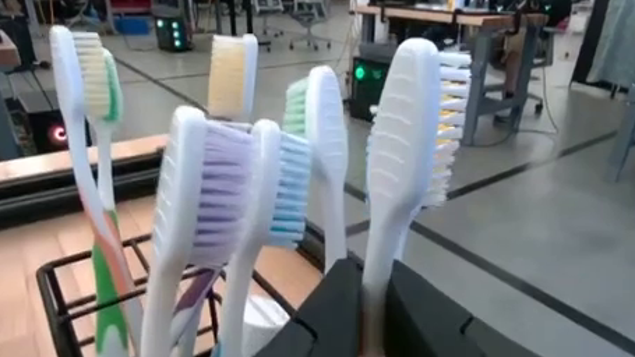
The distance separating the white toothbrush at [420, 95] and the surface at [143, 14] is roughly 651.9 cm.
The real-world distance between the surface at [378, 211] and the surface at [27, 282] is approximately 34.4 cm.
Of the surface at [221, 57] and the surface at [378, 211], the more remote from the camera is the surface at [221, 57].
The straight-line distance between the surface at [264, 91] and the surface at [560, 352] is 327.2 cm.
The camera is separated from the surface at [27, 282] by 33.8 cm.
Along the camera's viewing axis, the white toothbrush at [420, 95] is 8.5 cm out.
Looking at the surface at [143, 14] and the surface at [49, 225], the camera sits closer to the surface at [49, 225].
Subtracting the depth of the surface at [560, 352] from that of the surface at [264, 91] gives 273.0 cm.
